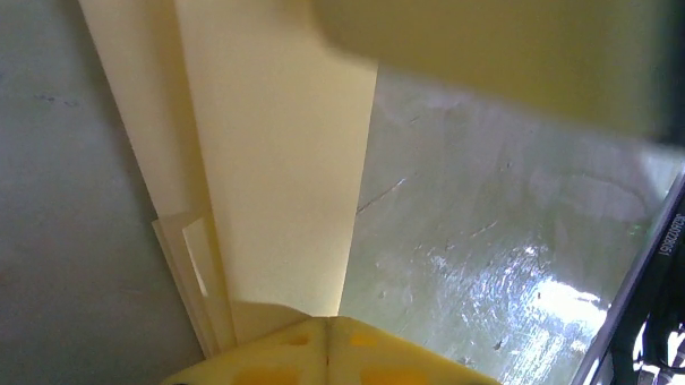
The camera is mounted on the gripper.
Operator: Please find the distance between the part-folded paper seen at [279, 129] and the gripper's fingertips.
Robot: approx 4 cm
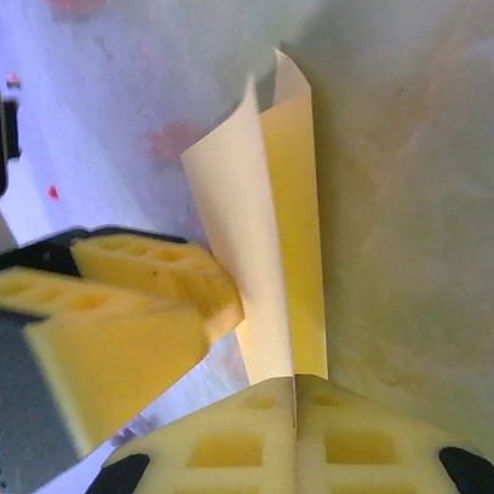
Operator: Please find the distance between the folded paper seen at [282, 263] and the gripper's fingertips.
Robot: approx 3 cm
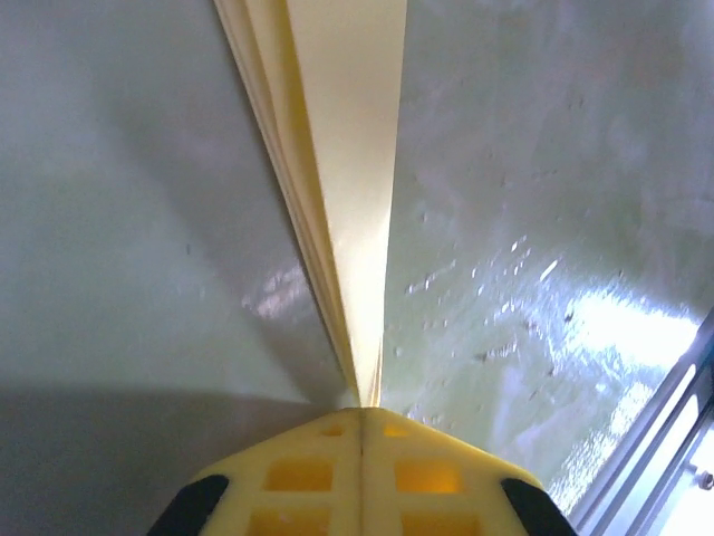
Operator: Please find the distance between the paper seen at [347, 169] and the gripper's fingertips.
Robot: approx 5 cm
